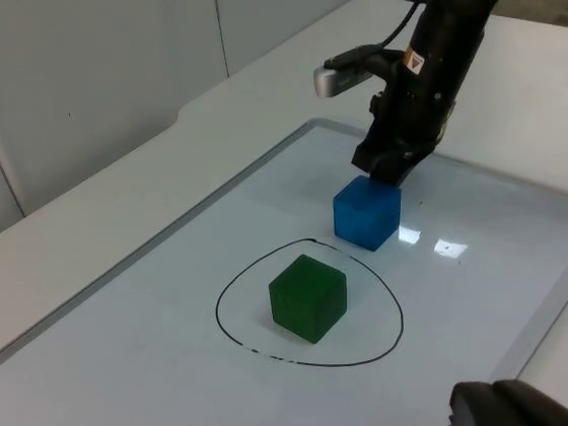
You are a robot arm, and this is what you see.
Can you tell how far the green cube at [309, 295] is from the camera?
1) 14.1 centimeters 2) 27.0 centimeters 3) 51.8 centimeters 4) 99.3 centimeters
3
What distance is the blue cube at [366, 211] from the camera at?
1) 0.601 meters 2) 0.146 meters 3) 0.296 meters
1
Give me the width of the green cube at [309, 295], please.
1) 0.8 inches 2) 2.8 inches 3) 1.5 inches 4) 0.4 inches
2
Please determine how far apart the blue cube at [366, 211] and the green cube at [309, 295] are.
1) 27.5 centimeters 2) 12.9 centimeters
2
